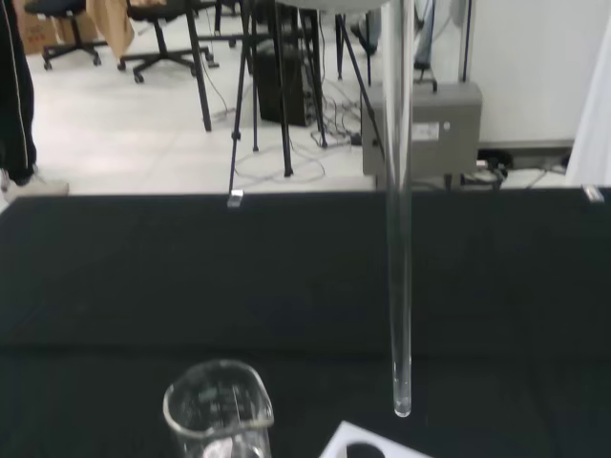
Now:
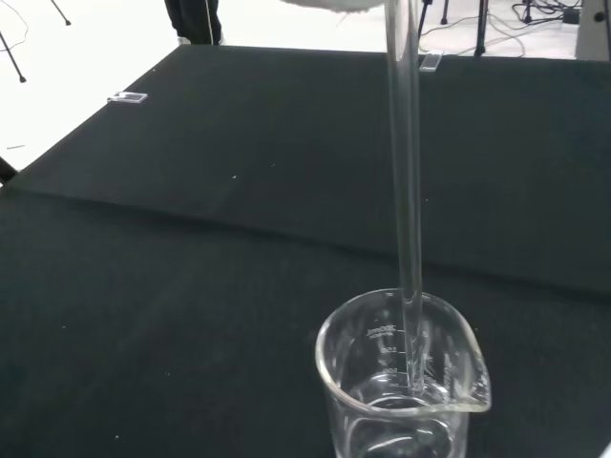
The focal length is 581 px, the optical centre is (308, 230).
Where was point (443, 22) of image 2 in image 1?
[255, 149]
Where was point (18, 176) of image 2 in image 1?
out of view
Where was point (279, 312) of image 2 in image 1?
[134, 407]
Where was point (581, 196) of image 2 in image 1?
[343, 289]
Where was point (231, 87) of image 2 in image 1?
[72, 233]
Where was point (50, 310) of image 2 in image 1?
out of view
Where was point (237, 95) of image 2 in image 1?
[78, 240]
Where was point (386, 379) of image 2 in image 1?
[216, 430]
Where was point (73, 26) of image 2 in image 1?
out of view
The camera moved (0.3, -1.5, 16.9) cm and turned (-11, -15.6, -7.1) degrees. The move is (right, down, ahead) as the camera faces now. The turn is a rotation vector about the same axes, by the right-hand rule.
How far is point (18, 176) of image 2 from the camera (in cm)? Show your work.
In image 1: out of view, so can't triangulate
Depth by eye ≈ 58.3 cm
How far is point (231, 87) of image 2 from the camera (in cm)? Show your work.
In image 1: (72, 233)
Lens distortion: small
Without the rotation = (72, 233) rotated by (11, 15.6, 7.1) degrees = (247, 105)
Disparity in y = 105 - 87 = 18 px
Pixels from centre = 105 - 230 = -125 px
Depth = (focal length * move down - pixels from centre * move ahead) / disparity = (581 * (-1.5) - (-125) * 16.9) / 18 = (-871.5 - (-2112.5)) / 18 = 1241 / 18 = 68.9 cm
